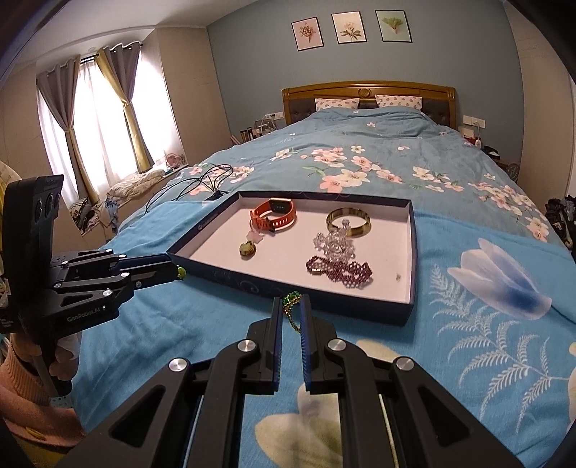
What's the depth of pixel (269, 246) in this frame?
[A] 290 mm
[B] 174 mm
Answer:
[A]
Compute the depth of pixel (268, 185) in camera coordinates.
[A] 601 mm
[B] 2388 mm
[C] 1198 mm
Answer:
[A]
I'd like the distance from the camera to pixel (234, 325).
[A] 126 mm
[B] 79 mm
[C] 49 mm
[D] 201 mm
Answer:
[D]
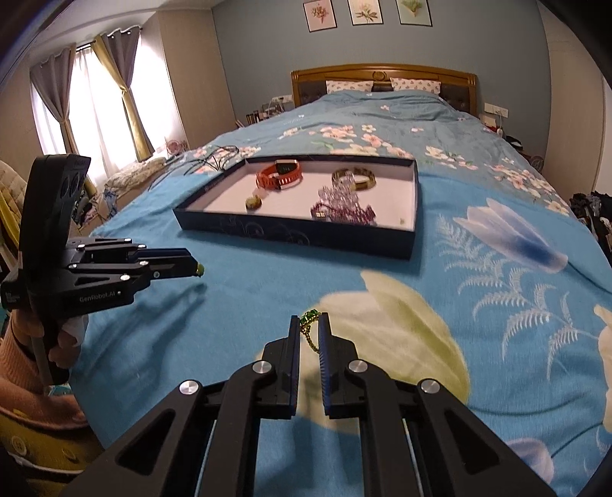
What's the depth of pixel (402, 354) in this frame?
[A] 132 mm
[B] 272 mm
Answer:
[A]
Compute the depth of pixel (159, 217) in camera coordinates.
[A] 339 mm
[B] 574 mm
Answer:
[A]
I'd like the distance from the camera to pixel (311, 449).
[A] 99 mm
[B] 355 mm
[C] 187 mm
Answer:
[A]
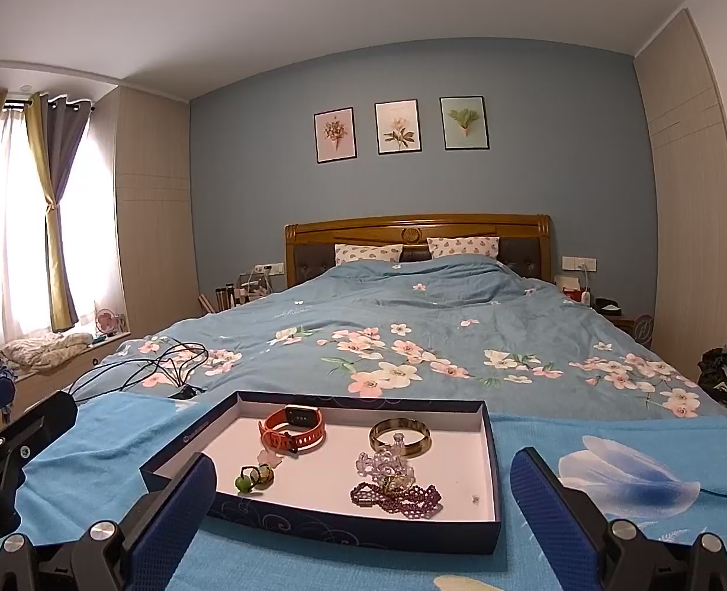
What's the depth of pixel (452, 434) in this frame?
[A] 165 mm
[B] 350 mm
Answer:
[B]
Compute the depth of pixel (545, 439) in camera coordinates.
[A] 108 mm
[B] 313 mm
[C] 219 mm
[D] 154 mm
Answer:
[B]
I'd like the distance from the camera to pixel (365, 404).
[A] 791 mm
[B] 386 mm
[C] 189 mm
Answer:
[B]
